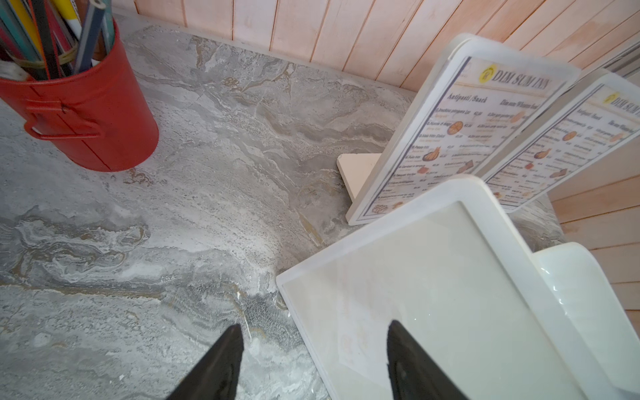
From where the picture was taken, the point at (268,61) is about 36.5cm away.
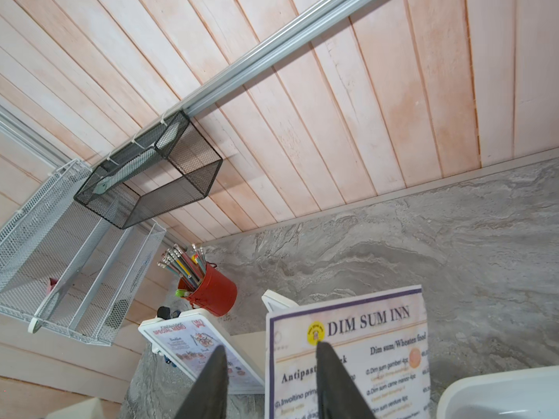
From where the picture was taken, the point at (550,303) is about 35.2cm away.
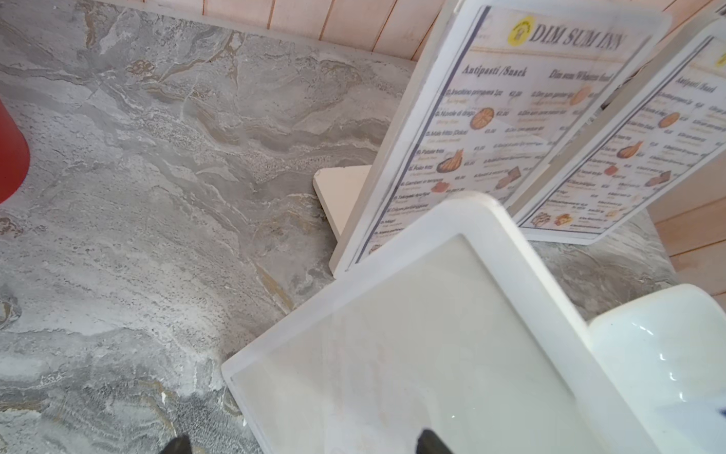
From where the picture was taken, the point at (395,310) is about 12.9cm away.
